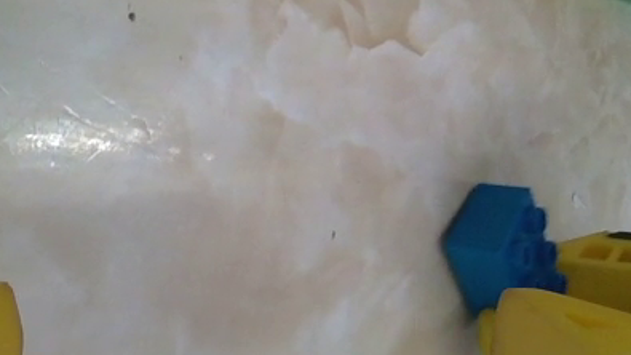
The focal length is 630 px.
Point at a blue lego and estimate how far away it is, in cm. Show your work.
Pixel: (497, 250)
Edges: (448, 259), (543, 232)
Apparent size = sqrt((543 - 448)^2 + (259 - 232)^2) = 99 px
True size: about 3.4 cm
Distance = focal length * true size / apparent size = 630 * 3.4 / 99 = 21.6 cm
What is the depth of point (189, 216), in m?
0.151
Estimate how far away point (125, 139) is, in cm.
14.0
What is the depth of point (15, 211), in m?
0.125
